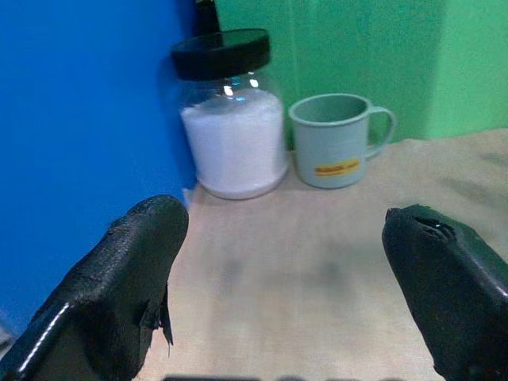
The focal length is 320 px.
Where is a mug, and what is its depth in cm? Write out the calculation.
Pixel: (327, 148)
Opposite edges: (339, 92), (352, 184)
Size in the image = √((352 - 339)² + (184 - 92)²) = 93 px
True size ≈ 10.4 cm
Distance from the camera = focal length · true size / size in the image = 320 · 10.4 / 93 = 35.8 cm
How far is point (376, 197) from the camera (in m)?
0.336
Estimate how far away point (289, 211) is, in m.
0.336
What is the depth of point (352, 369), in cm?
20.3
